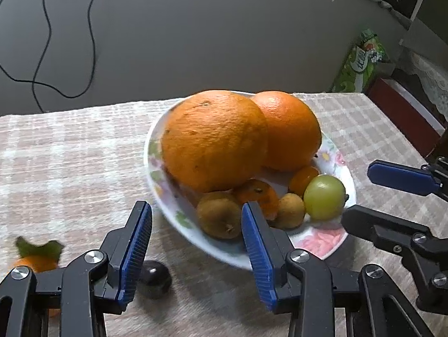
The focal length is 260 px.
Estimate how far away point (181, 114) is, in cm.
16.3
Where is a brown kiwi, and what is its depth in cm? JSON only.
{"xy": [219, 214], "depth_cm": 14.0}
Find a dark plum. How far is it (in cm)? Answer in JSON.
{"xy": [155, 279], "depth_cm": 13.0}
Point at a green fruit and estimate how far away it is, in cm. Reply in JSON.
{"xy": [324, 197], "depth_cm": 16.5}
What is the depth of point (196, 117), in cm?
15.5
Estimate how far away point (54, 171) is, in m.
0.190
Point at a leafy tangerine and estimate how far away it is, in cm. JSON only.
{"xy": [37, 261], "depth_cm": 11.0}
